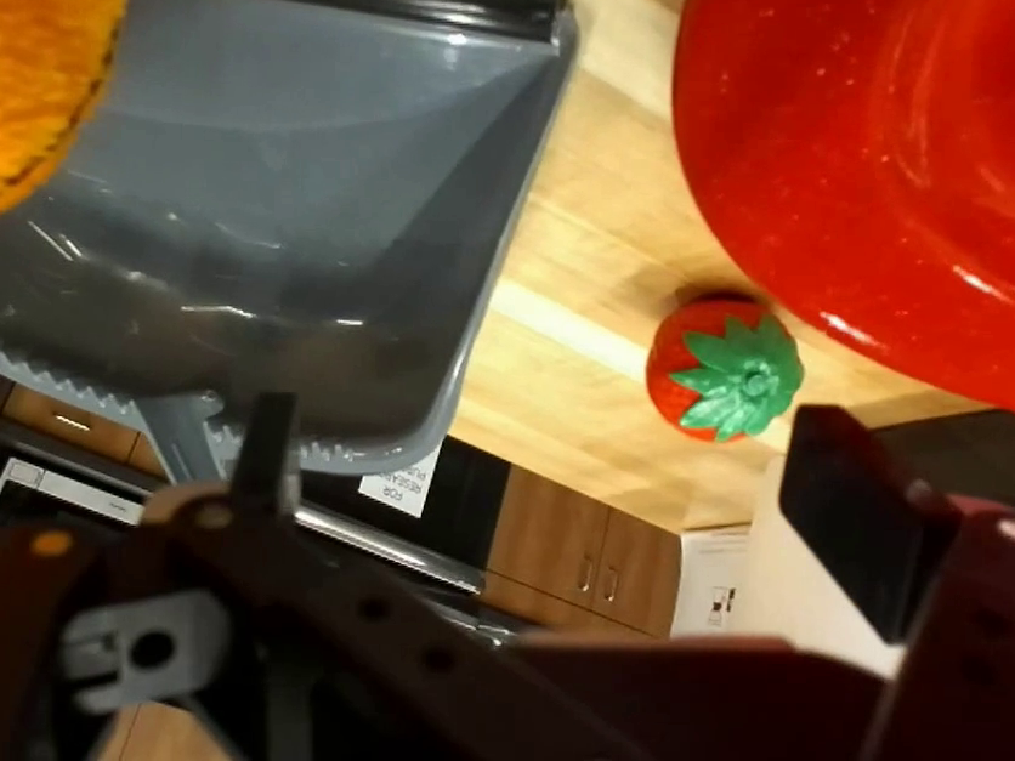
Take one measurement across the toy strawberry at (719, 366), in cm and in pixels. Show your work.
Real size ≈ 4.3 cm
Edge pixels: (670, 313), (772, 422)
Size in the image = √((772 − 670)² + (422 − 313)²) = 149 px
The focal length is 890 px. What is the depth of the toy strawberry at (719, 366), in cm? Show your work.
Distance = focal length × real size / size in the image = 890 × 4.3 / 149 = 25.7 cm
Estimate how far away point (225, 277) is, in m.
0.363
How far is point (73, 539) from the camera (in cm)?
10.4
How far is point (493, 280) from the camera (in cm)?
23.9
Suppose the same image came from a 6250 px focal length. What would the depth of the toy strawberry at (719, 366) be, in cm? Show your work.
Distance = focal length × real size / size in the image = 6250 × 4.3 / 149 = 180.4 cm
